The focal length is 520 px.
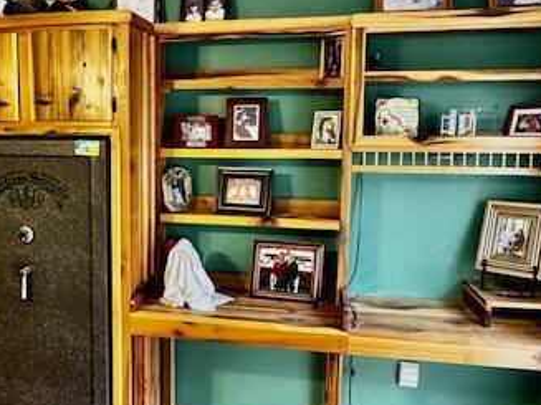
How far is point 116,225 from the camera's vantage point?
218cm

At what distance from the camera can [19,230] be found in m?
2.20

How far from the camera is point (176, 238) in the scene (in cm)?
267

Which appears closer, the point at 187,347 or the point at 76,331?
the point at 76,331

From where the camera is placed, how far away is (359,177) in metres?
2.64

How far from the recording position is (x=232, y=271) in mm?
2729

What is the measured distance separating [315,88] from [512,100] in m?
0.88

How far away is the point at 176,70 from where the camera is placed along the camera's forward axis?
2612mm

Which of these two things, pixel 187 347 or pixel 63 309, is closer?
pixel 63 309

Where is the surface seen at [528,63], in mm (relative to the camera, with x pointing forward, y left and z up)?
(2515, -1131, 625)

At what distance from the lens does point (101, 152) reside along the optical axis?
2.12 m

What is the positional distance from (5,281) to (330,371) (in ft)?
4.93

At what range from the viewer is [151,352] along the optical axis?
2542 mm

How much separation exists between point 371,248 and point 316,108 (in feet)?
2.44

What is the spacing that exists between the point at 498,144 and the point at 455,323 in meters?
0.78

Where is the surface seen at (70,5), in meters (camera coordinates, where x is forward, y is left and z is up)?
(2.55, 1.04, 1.02)

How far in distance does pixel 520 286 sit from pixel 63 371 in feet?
6.88

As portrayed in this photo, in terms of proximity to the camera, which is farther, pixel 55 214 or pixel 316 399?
pixel 316 399

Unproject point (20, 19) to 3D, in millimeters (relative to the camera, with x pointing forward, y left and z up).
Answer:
(2117, 1094, 805)

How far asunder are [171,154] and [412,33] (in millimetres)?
1262

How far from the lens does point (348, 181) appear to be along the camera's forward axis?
239 cm
